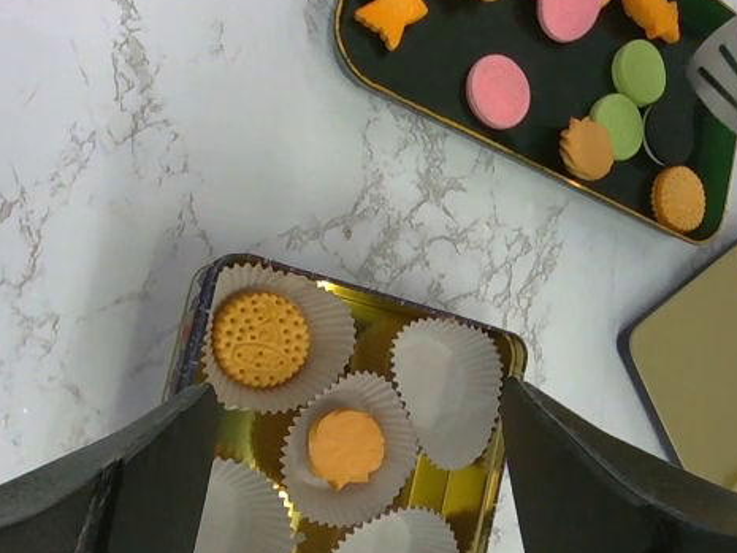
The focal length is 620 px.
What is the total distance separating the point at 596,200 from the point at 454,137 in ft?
0.358

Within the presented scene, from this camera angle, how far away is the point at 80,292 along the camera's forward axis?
0.942 ft

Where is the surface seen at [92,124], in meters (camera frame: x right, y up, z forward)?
(-0.130, 0.072, 0.296)

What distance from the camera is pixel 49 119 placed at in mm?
288

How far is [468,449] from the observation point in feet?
1.088

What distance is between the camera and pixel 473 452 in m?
0.331

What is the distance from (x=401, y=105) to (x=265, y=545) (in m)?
0.251

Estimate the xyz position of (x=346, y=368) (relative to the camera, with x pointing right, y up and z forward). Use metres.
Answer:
(-0.011, -0.046, 0.307)

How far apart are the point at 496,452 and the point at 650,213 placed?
0.737 ft

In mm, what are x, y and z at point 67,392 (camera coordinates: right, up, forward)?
(-139, -54, 281)

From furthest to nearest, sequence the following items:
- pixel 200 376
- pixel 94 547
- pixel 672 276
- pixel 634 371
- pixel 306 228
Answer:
1. pixel 672 276
2. pixel 634 371
3. pixel 306 228
4. pixel 200 376
5. pixel 94 547

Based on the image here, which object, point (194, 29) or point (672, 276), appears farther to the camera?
point (672, 276)

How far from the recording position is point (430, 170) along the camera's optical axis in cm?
37.4

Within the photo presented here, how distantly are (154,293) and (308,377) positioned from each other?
85 millimetres

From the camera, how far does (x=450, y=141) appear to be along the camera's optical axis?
38.2 centimetres

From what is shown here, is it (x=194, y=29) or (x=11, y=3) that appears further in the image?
(x=194, y=29)

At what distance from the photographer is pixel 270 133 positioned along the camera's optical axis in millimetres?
333

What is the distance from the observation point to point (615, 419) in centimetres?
42.5

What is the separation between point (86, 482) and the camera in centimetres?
8.5

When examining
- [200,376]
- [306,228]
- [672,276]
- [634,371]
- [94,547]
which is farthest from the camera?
[672,276]

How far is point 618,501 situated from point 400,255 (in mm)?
286

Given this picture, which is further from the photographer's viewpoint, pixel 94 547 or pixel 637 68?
pixel 637 68

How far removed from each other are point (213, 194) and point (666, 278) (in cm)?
33.0
